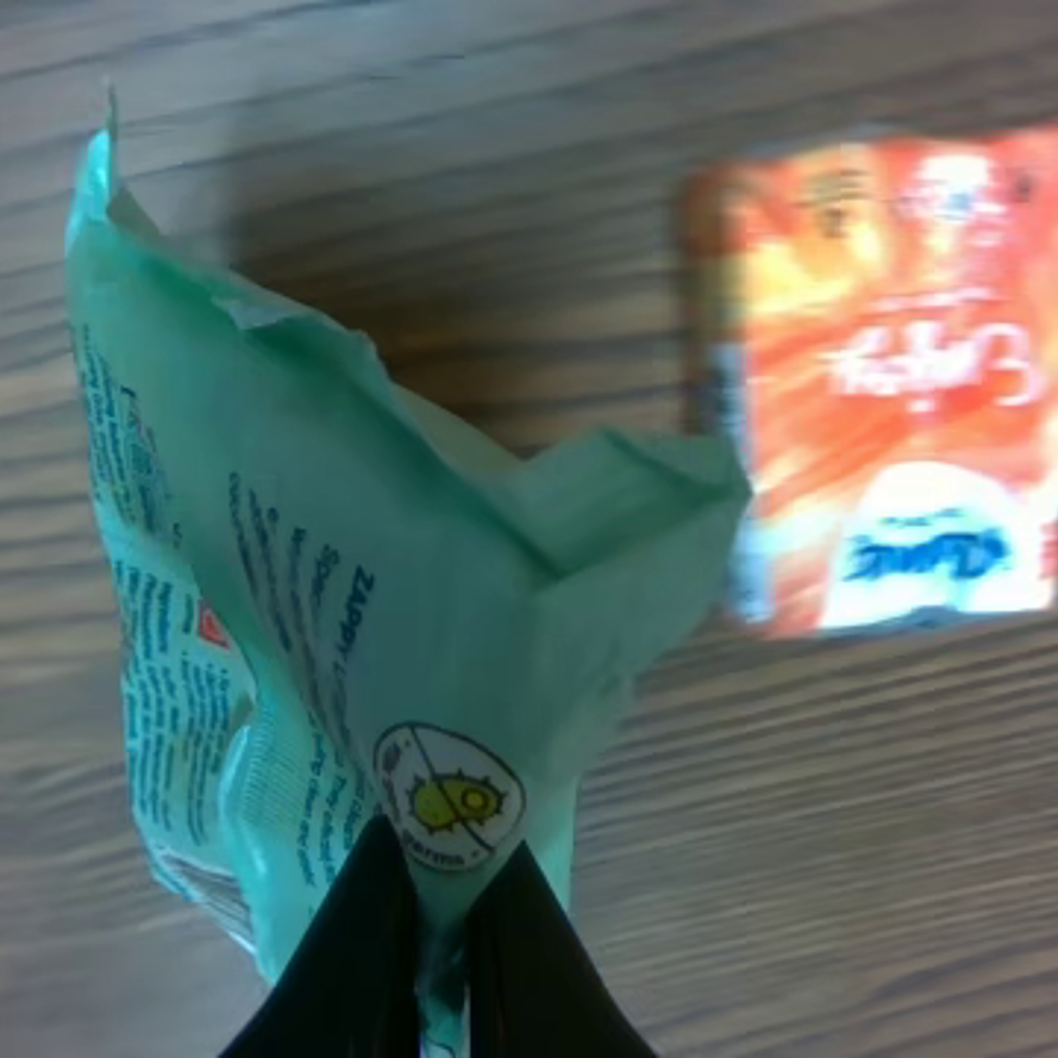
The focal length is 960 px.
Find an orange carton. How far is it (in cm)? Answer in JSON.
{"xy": [891, 251], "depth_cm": 13.3}
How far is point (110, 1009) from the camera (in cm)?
19.9
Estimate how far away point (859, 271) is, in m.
0.133
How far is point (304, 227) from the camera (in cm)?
15.2
